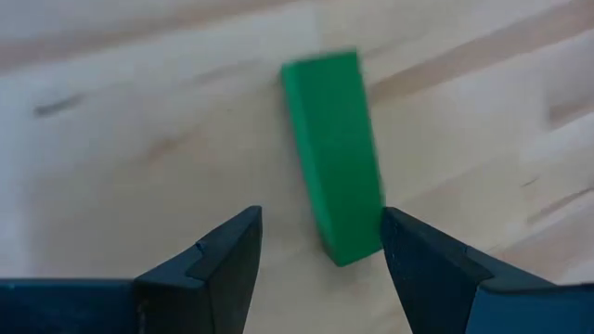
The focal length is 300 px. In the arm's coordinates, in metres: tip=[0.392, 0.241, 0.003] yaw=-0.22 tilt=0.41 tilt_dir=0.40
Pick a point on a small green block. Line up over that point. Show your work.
Small green block: at (335, 152)
Where the gripper would land: (326, 222)
Error right in the picture ≈ 0.003 m
Error up in the picture ≈ 0.025 m
Picture right, in the arm's axes = (cos(yaw), sin(yaw)) = (cos(-0.22), sin(-0.22)) = (0.976, -0.218)
Picture up, in the arm's axes = (-sin(yaw), cos(yaw)) = (0.218, 0.976)
Move = error right * picture right + error up * picture up = 0.003 * (0.976, -0.218) + 0.025 * (0.218, 0.976) = (0.008, 0.024) m
Goal = tip + move = (0.392, 0.241) + (0.008, 0.024) = (0.400, 0.265) m
Distance to move = sqrt(0.008^2 + 0.024^2) = 0.025 m
Lined up before the move (within 0.02 m)? 0.025 >= 0.02, so no
